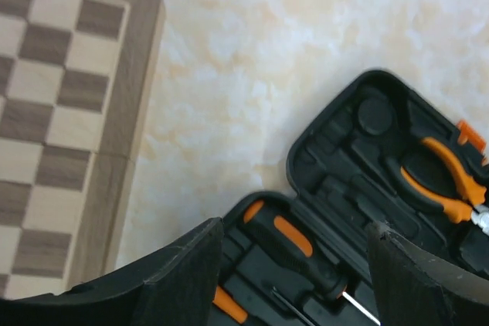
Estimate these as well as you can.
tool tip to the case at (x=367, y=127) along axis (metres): 0.150
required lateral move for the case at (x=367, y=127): right
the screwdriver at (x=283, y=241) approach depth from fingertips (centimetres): 5.3
